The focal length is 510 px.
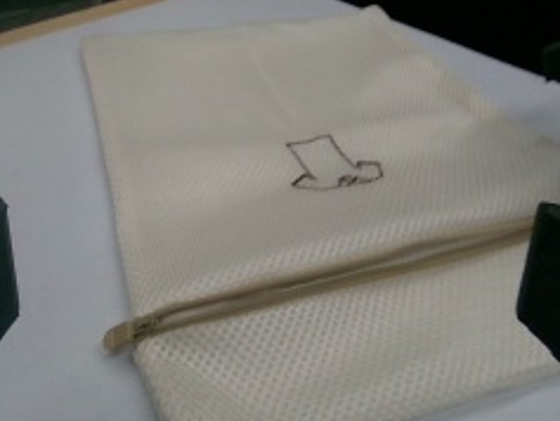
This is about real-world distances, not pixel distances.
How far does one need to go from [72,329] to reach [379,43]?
1.267ft

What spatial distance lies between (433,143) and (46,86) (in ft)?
0.98

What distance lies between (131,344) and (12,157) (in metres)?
0.17

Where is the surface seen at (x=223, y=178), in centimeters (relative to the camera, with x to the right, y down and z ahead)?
(-3.6, -2.0, 32.1)

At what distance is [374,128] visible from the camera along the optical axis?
1.265 ft

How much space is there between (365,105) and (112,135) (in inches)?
7.70

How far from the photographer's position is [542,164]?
13.93 inches

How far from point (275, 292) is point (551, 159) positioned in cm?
22.4

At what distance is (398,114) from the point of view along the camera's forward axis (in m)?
0.41

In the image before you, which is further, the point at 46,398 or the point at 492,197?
the point at 492,197

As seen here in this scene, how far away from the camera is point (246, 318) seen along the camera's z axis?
0.23 m

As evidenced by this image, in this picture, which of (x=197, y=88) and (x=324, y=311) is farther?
(x=197, y=88)

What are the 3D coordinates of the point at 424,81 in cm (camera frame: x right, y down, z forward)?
(12.1, -11.0, 45.0)

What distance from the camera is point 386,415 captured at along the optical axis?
22.2 cm

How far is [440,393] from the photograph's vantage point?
0.23 m

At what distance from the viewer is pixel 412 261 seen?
0.28m

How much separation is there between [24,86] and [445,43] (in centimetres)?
39.1

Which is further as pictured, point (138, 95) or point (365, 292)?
point (138, 95)

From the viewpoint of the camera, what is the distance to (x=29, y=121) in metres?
0.35

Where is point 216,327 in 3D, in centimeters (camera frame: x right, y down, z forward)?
(-2.9, 5.2, 23.0)

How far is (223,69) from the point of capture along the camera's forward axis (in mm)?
420
